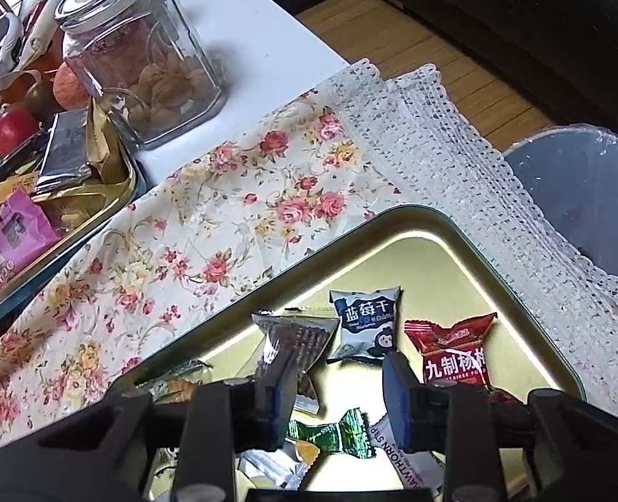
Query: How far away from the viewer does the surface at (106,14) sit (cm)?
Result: 36 centimeters.
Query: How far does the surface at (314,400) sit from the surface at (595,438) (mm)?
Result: 239 millimeters.
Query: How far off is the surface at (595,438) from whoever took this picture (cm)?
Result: 7 centimeters.
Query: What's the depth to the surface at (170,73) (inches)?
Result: 17 inches.
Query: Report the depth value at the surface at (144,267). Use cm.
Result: 40 centimeters.
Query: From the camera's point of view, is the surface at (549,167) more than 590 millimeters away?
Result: No.
